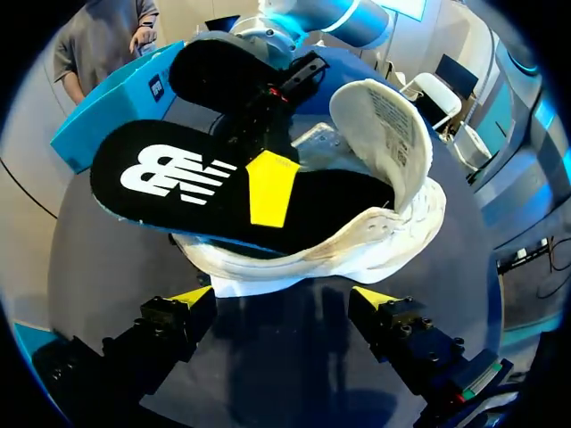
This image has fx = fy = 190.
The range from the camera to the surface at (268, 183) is ten centimetres.
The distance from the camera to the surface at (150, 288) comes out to seventeen centimetres.
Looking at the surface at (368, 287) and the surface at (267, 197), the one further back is the surface at (368, 287).
